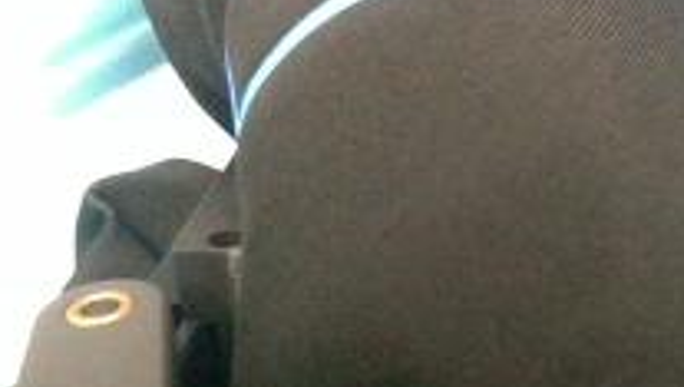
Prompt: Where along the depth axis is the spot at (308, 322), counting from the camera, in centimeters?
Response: 6.5 cm

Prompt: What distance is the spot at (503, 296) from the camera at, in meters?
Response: 0.060 m

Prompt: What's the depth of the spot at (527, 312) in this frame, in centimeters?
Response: 6.0 cm

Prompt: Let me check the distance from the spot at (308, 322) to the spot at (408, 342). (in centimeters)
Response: 1.0 cm

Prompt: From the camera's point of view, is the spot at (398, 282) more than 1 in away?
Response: Yes

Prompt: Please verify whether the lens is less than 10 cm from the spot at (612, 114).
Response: Yes

